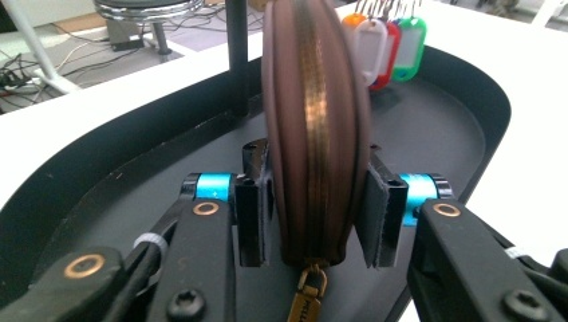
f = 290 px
How far away does pixel (94, 32) sit from the point where this was shot (m)?
Answer:
About 1.865 m.
Is pixel (129, 204) farther from the camera than pixel (44, 118)?
Answer:
No.
Tell me the distance between pixel (129, 204) and pixel (319, 255). Give it in m.
Answer:
About 0.106 m.
From the camera's point of view, is pixel (319, 255) more than 0.14 m away?
Answer:
No.
What's the z-distance of pixel (519, 106) from the camera (m)?
Answer:
About 0.230 m.
Work out how far pixel (94, 32) is from pixel (44, 118). Give it in m.
Answer:
About 2.119 m.
